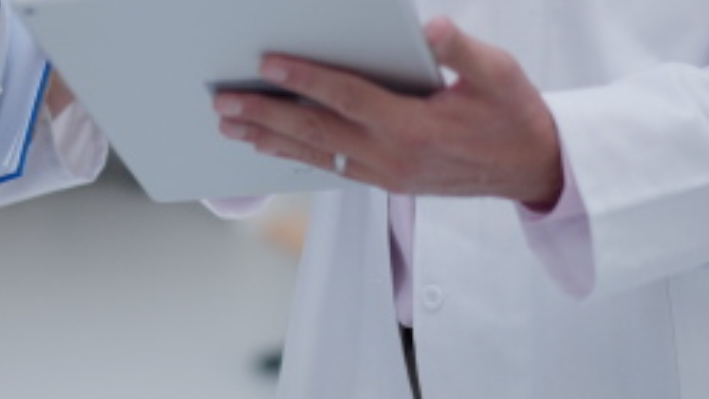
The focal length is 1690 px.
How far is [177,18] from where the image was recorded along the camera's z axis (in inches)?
38.8

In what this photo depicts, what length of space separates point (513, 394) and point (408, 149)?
0.31m

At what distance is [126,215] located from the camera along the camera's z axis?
124 inches

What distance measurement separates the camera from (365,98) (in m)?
1.08

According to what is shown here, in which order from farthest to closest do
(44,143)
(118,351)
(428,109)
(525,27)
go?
(118,351)
(44,143)
(525,27)
(428,109)

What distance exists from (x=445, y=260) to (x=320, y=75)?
0.34 meters

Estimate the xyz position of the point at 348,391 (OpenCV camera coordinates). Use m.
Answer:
(-0.01, 0.16, 1.45)

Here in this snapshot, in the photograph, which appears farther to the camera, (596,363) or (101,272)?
(101,272)

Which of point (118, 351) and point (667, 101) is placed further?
point (118, 351)

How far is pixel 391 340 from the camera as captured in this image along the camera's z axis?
1409 millimetres

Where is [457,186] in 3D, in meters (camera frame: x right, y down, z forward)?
(0.07, -0.01, 1.16)

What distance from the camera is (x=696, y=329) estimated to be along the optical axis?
131 cm

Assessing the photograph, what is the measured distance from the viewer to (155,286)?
10.2ft

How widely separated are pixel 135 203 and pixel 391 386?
5.91 ft

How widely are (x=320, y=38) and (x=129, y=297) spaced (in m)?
2.11

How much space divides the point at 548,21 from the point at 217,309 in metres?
1.89

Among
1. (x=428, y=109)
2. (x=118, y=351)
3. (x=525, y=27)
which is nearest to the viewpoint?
(x=428, y=109)

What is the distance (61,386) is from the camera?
2944 millimetres

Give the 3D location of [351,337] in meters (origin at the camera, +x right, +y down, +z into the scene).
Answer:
(0.00, 0.12, 1.45)

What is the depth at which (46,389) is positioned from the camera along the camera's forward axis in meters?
2.93

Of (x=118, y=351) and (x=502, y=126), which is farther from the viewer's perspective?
(x=118, y=351)

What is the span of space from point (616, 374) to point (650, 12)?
278 millimetres

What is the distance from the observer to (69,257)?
3055mm
